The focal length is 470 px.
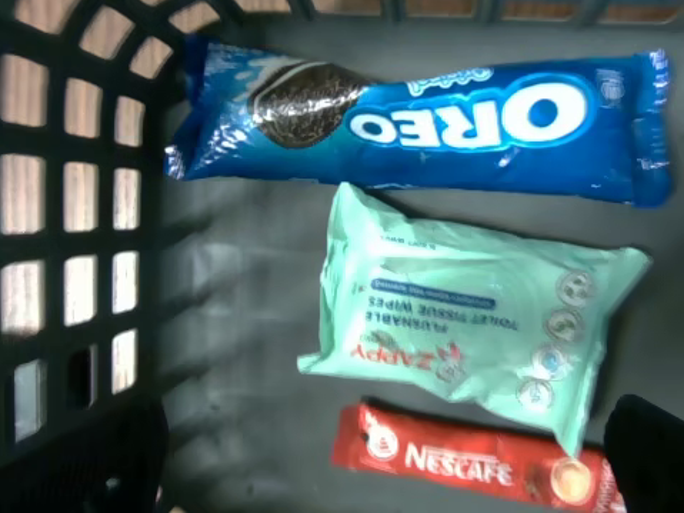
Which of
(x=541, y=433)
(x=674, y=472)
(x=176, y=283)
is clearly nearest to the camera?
(x=674, y=472)

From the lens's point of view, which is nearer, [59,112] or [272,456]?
[59,112]

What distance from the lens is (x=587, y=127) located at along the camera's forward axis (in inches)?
6.30

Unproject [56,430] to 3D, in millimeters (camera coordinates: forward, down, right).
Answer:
(177, 63, -103)

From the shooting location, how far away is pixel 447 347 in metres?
0.18

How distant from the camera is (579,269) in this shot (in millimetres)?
172

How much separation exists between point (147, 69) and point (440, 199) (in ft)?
0.43

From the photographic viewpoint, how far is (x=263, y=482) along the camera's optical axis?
0.22 metres

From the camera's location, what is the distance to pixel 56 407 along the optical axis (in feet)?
0.57

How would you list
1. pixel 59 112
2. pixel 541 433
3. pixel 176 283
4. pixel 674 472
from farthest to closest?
pixel 176 283, pixel 541 433, pixel 59 112, pixel 674 472

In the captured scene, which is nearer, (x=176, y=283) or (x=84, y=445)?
(x=84, y=445)

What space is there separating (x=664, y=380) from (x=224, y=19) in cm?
23.9

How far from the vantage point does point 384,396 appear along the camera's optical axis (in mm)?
210

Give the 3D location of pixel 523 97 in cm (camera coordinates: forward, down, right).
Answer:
(16.1, -5.7, 6.5)

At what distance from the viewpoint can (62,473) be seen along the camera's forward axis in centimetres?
7.0

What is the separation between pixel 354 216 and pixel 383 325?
4.4 cm

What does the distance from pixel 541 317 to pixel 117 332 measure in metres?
0.17

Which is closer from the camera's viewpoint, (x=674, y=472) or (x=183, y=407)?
(x=674, y=472)

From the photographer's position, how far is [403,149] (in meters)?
0.17

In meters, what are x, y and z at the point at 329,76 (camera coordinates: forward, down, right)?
(0.176, -0.068, -0.004)

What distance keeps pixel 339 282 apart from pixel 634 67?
0.14 m

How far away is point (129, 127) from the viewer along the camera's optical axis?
196 millimetres

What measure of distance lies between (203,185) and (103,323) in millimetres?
71
